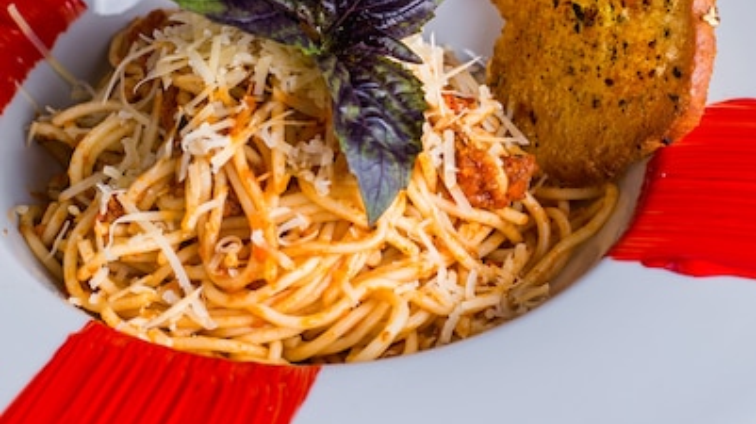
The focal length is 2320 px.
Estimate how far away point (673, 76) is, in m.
0.57
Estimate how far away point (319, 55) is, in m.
0.57
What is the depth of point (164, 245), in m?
0.57
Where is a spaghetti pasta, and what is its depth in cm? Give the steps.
Location: (285, 210)
Edges: (59, 176), (591, 238)
Apparent span = √((591 - 59)² + (238 - 176)²) = 536 px
Actual span ≈ 13.4 cm
Distance from the camera = focal length · actual span / apparent span = 2320 · 13.4 / 536 = 58.0 cm
